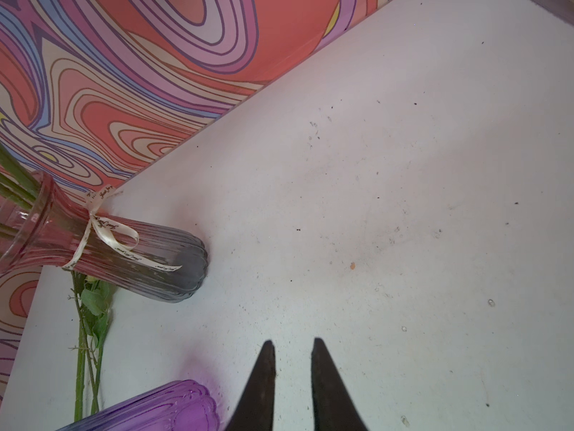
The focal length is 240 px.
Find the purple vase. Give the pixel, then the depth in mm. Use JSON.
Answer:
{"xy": [166, 407], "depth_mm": 248}

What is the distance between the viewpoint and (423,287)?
241 millimetres

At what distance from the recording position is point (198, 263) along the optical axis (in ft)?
1.18

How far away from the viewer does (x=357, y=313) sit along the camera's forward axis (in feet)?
0.85

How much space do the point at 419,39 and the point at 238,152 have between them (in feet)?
1.09

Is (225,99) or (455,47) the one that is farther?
(225,99)

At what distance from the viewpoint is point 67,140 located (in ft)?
1.80

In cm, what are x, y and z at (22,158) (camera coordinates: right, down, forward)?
(-61.5, -12.4, 56.2)

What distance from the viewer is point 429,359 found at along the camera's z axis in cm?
21.9

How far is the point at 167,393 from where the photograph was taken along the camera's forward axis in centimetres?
26.4

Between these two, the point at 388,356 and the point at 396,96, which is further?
the point at 396,96

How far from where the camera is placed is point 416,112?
1.032 feet

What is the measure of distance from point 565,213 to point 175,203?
54.8 centimetres

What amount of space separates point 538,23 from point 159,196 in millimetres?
644

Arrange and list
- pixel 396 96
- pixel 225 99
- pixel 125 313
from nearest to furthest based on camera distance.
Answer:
pixel 396 96
pixel 125 313
pixel 225 99

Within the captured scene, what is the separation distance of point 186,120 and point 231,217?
299mm

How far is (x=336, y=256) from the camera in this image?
0.29 metres

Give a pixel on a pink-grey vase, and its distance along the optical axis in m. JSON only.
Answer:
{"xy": [114, 253], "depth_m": 0.273}

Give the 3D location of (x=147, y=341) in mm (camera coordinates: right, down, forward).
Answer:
(-223, 187, 387)
